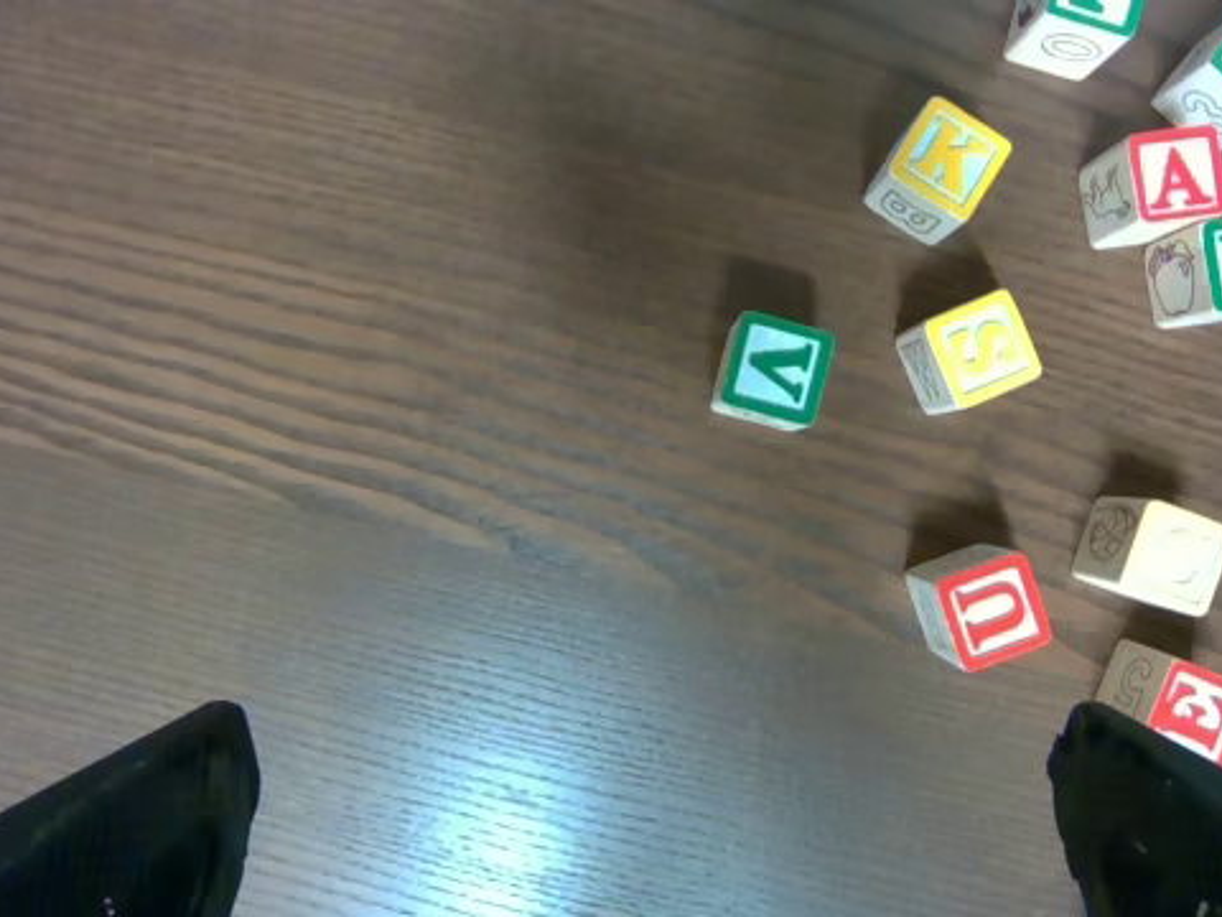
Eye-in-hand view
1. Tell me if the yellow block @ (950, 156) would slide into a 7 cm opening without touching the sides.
Yes.
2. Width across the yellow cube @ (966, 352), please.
About 3.8 cm, judging by the image.
